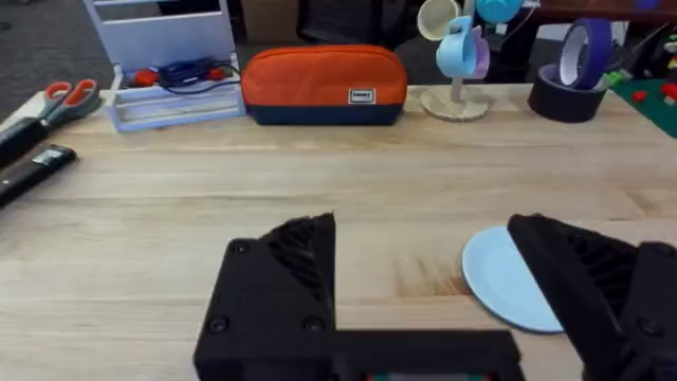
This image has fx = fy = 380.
depth excess of the surface at x=96, y=174 over the surface at x=50, y=283 - 11.9 cm
depth excess of the surface at x=291, y=102 over the surface at x=458, y=307 - 19.9 cm
depth excess of the surface at x=400, y=21 over the surface at x=231, y=135 - 128.1 cm
the surface at x=655, y=58 depth - 228.2 cm
Euclidean distance the surface at x=400, y=21 to the surface at x=231, y=135 - 154.4 cm
